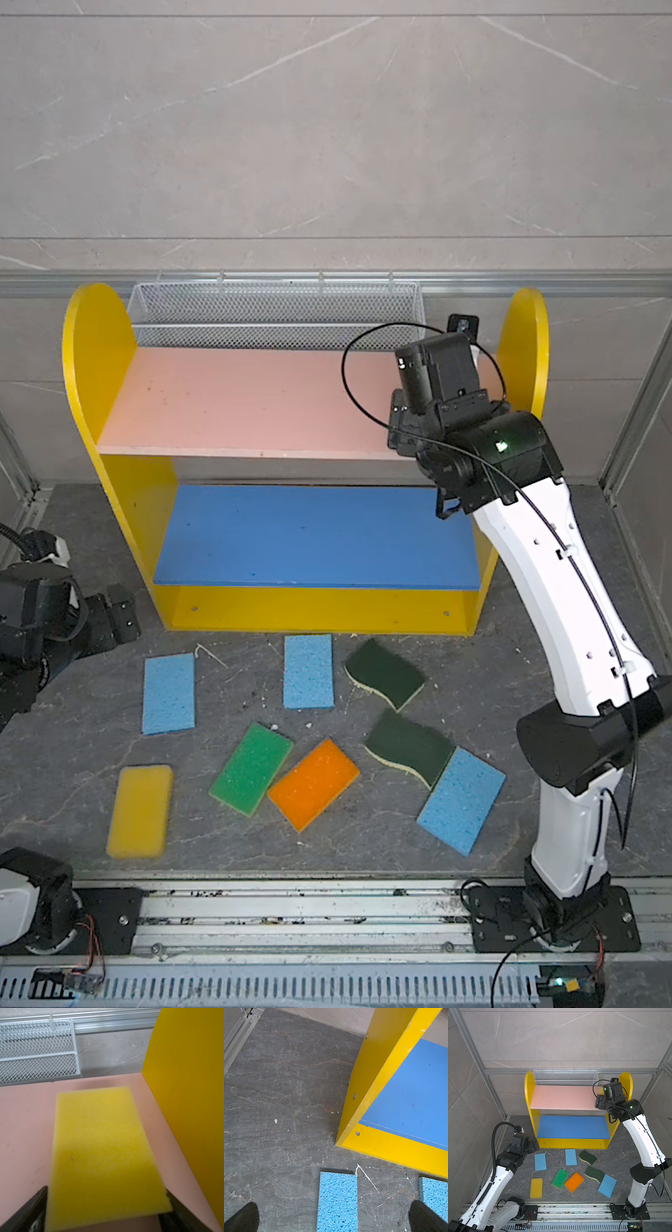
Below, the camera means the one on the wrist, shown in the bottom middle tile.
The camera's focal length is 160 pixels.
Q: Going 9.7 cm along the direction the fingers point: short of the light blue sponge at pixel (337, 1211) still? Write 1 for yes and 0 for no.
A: 1
